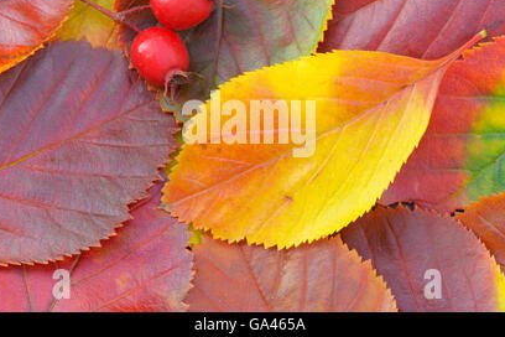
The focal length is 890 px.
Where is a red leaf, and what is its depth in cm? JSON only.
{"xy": [284, 280], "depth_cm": 19.3}
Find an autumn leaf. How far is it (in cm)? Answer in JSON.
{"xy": [315, 167], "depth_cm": 19.0}
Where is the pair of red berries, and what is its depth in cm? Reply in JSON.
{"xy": [173, 15], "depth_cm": 19.0}
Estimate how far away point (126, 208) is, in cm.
19.3
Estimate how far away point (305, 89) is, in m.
0.189
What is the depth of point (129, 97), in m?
0.195
